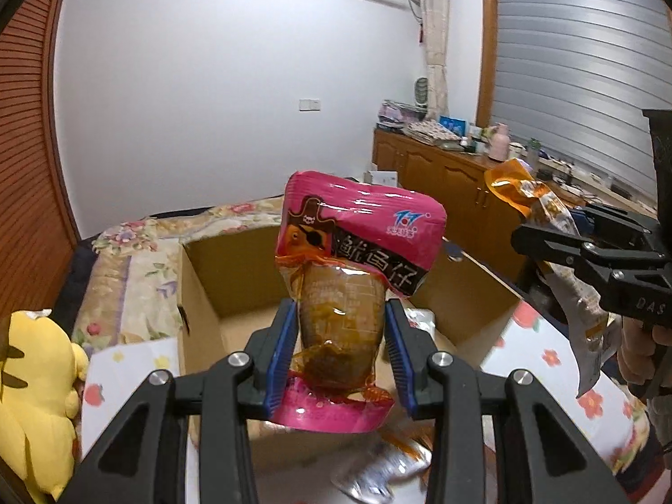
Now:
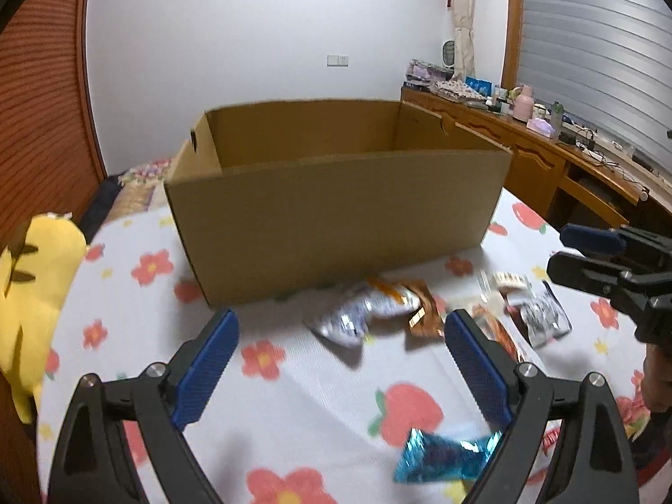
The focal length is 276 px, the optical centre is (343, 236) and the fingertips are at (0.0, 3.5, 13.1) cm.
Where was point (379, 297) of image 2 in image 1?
[397, 457]
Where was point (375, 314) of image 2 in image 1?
[395, 475]
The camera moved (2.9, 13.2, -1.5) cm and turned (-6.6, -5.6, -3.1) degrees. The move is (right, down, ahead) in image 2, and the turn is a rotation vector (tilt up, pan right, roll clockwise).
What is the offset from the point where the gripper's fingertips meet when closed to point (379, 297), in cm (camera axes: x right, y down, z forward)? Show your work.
Match in image 1: (397, 457)
Lens distortion: too large to triangulate
Depth by eye ≈ 21.8 cm
Right of the camera ≈ 3.0 cm
Down from the camera ≈ 5.0 cm
From the fingertips = (right, down, depth) − fingertips = (3.0, 5.0, 21.8) − (0.0, 3.5, 13.1) = (3.0, 1.5, 8.7) cm
Would closing now pinch that exact spot? no
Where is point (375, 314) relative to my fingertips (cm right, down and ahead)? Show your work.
Match in image 1: (395, 475)
Lens distortion: too large to triangulate
Depth by eye ≈ 20.1 cm
Right of the camera ≈ 2.4 cm
Down from the camera ≈ 5.9 cm
From the fingertips = (right, down, depth) − fingertips = (2.4, 5.9, 20.1) − (0.0, 3.5, 13.1) = (2.4, 2.4, 7.0) cm
Would closing now pinch that exact spot? no
